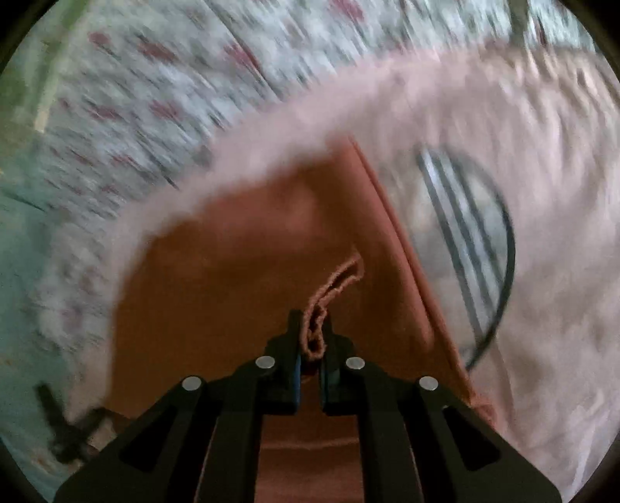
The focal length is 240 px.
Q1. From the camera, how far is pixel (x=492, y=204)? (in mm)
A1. 115 mm.

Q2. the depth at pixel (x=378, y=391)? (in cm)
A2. 6.4 cm.

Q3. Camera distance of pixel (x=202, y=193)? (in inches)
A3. 10.6 in.

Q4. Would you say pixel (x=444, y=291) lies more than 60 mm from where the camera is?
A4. Yes.

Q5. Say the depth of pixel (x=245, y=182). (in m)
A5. 0.242 m.

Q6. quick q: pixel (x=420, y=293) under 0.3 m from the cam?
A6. Yes.

